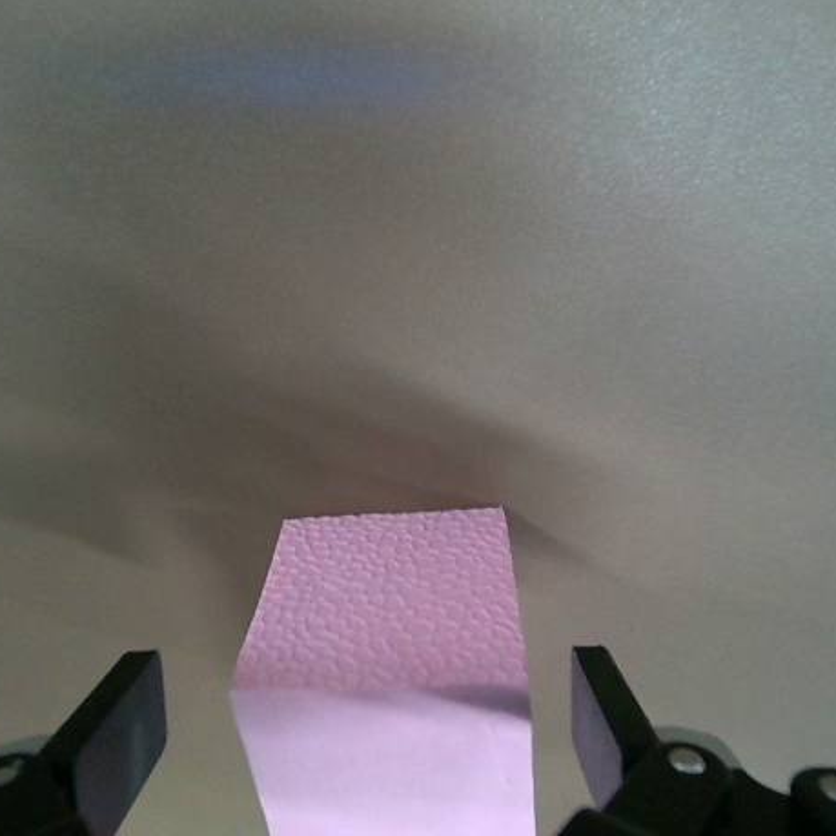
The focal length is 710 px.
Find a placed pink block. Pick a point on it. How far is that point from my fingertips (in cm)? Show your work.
Where the fingertips would meet: at (369, 658), depth ≈ 16.4 cm
Placed pink block: at (381, 694), depth ≈ 13.1 cm
Forward = object depth − fingertip depth = 13.1 − 16.4 = -3.3 cm
Right of the fingertips ≈ 0.4 cm
Down from the fingertips ≈ -0.5 cm
Total distance = √(forward² + right² + down²) = √((-3.3)² + 0.4² + (-0.5)²) = 3.4 cm
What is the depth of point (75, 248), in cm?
16.1
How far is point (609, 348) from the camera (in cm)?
16.3
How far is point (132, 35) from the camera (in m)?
0.14
